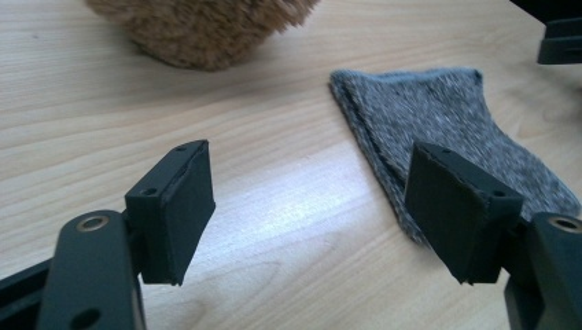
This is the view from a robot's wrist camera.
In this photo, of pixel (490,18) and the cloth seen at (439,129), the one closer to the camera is the cloth seen at (439,129).
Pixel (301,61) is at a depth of 25.3 centimeters.
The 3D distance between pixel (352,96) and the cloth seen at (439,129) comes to 7.3 centimeters.
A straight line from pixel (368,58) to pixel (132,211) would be 26.2 centimeters long.
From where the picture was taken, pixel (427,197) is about 9.5 centimeters away.
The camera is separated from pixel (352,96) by 21.7 centimeters.
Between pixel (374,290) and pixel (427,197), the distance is 8.3 centimeters.
